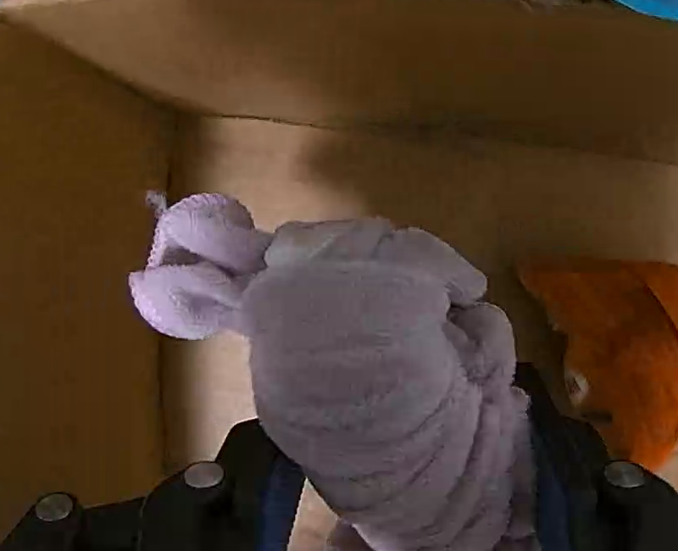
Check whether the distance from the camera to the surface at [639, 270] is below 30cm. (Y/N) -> Y
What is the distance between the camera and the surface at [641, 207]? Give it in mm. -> 173mm
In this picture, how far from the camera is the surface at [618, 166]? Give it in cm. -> 17.1cm
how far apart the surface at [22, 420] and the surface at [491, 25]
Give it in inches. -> 5.3in
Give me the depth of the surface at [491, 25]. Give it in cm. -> 8.3cm
